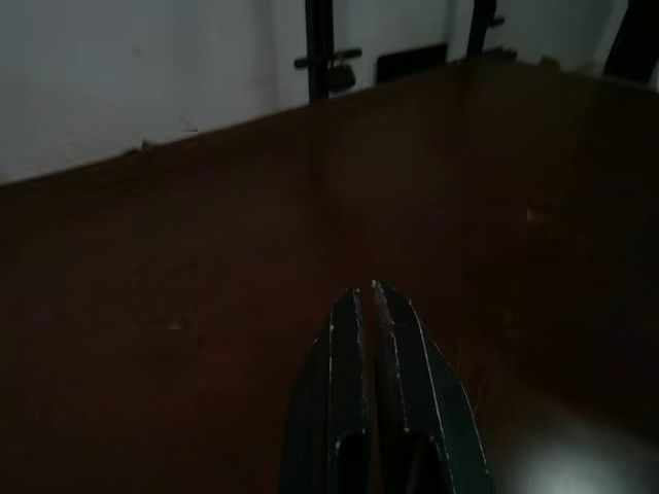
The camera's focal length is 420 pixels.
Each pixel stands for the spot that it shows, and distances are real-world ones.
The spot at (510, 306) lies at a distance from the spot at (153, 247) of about 27.6 centimetres.
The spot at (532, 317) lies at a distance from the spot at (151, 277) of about 27.0 centimetres.
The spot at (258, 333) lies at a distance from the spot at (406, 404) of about 20.9 centimetres.
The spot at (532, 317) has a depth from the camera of 27.4 centimetres.
